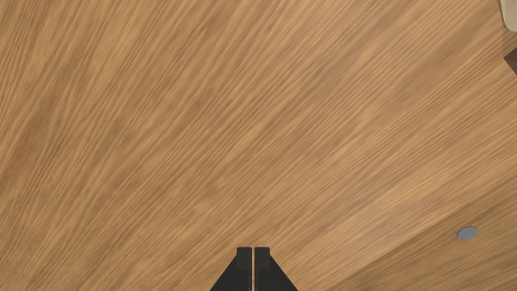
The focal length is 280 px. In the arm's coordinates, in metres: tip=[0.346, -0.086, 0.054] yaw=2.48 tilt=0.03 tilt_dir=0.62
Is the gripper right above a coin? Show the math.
Coin: pixel (467, 233)
Where the gripper would land: (254, 109)
Gap right in the image ≈ 0.233 m
Gap up in the image ≈ -0.147 m
Image right, in the arm's axes = (cos(yaw), sin(yaw)) = (cos(2.48), sin(2.48)) = (-0.789, 0.614)
Image up, in the arm's axes = (-sin(yaw), cos(yaw)) = (-0.614, -0.789)
Move = gap right * image right + gap up * image up = 0.233 * (-0.789, 0.614) + (-0.147) * (-0.614, -0.789) = (-0.094, 0.259) m
New position = tip + move = (0.346, -0.086) + (-0.094, 0.259) = (0.252, 0.173) m
Length of the move = sqrt((-0.094)^2 + 0.259^2) = 0.276 m
Lined up (within 0.02 m)? 0.276 >= 0.02, so no
